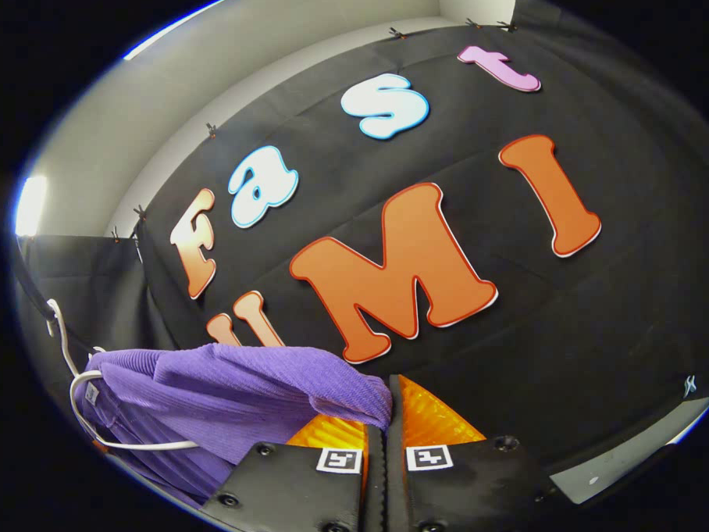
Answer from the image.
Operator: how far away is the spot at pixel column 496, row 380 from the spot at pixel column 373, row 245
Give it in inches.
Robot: 18.1 inches
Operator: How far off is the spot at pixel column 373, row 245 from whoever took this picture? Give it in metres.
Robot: 0.535 metres
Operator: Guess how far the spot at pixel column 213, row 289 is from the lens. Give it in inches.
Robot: 26.8 inches
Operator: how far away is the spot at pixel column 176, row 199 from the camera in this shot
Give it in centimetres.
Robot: 77.9 centimetres
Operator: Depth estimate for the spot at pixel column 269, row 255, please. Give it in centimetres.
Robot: 61.4 centimetres
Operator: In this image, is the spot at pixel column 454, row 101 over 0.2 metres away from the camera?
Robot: yep
